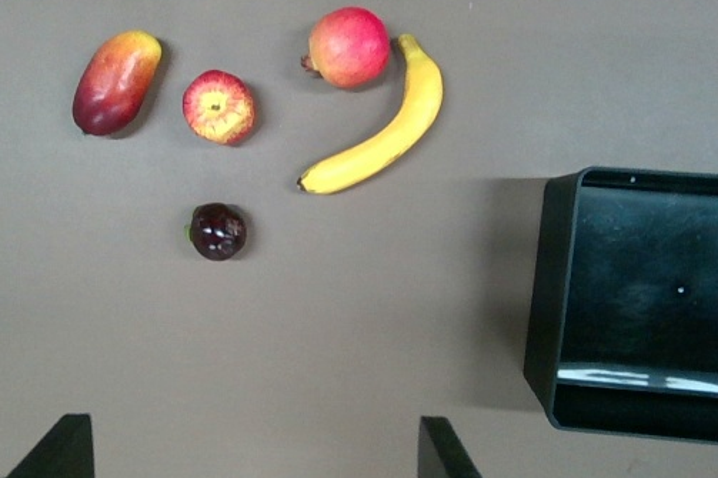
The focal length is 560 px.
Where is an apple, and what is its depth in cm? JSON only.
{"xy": [217, 97], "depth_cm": 53.9}
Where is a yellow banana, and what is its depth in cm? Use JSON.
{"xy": [350, 166], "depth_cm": 56.3}
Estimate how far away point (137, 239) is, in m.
0.63
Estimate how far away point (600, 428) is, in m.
0.49
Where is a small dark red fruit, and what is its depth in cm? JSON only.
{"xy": [217, 230], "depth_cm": 56.5}
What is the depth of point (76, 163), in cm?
62.4
